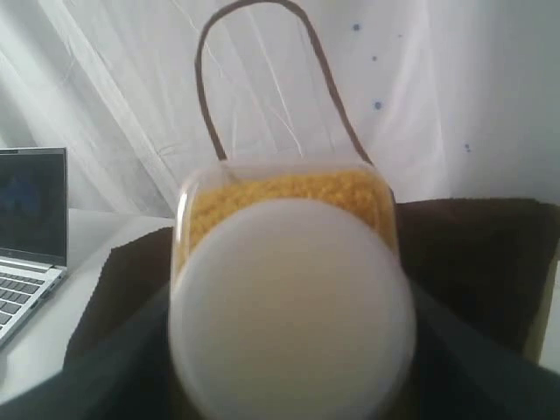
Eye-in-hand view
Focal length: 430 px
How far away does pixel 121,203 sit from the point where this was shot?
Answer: 102.6 cm
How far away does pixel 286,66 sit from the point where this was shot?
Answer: 57.2 cm
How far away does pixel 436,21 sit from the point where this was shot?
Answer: 44.2 cm
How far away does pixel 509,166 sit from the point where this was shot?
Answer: 49.8 cm
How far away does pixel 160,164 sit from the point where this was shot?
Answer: 85.8 cm
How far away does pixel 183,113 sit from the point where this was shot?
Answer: 72.5 cm
